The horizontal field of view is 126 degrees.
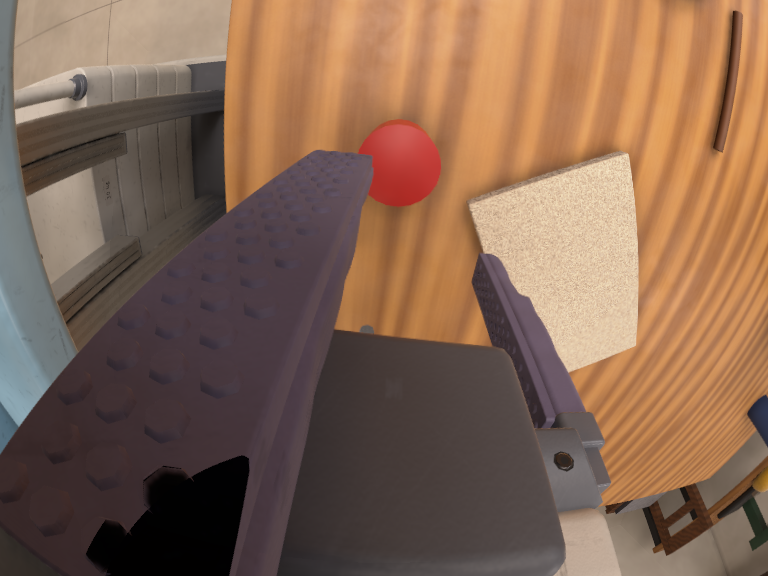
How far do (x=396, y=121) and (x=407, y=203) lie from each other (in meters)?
0.08

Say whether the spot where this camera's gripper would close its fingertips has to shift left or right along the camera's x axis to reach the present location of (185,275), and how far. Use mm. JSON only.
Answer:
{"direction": "left", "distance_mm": 24}

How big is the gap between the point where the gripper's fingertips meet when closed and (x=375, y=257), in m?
0.24

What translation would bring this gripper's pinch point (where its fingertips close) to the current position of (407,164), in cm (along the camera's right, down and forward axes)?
(1.4, -8.3, 9.9)

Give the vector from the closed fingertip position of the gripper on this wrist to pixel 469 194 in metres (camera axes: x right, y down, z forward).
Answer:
(0.088, -0.086, 0.193)

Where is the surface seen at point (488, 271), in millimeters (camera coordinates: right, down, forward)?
(45, -7, 148)

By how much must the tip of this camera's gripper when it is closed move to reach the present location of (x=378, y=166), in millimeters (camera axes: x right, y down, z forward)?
(-9, -82, 101)

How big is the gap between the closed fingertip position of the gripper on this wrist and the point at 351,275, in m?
0.26

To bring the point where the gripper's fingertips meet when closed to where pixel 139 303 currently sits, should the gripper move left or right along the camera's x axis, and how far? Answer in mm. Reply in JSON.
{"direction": "left", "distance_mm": 26}

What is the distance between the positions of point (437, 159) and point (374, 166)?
0.168ft

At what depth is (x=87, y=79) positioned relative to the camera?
38.9 centimetres

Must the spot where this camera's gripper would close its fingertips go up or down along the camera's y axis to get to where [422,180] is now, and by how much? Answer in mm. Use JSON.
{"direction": "up", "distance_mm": 72}

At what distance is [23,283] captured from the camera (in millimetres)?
138

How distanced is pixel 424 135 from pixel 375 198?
67 mm

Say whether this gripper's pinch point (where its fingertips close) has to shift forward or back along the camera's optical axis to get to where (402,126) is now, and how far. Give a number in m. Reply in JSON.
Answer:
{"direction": "forward", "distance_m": 0.087}

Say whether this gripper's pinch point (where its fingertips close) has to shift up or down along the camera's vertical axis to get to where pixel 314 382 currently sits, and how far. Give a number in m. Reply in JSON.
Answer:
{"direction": "down", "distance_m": 0.024}

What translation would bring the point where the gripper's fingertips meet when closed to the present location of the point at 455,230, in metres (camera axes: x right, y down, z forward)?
(0.076, -0.049, 0.215)

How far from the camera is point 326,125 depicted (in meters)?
0.33

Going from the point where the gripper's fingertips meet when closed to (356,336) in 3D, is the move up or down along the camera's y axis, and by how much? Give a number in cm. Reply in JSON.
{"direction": "down", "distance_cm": 2.2}

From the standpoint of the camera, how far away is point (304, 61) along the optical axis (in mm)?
294
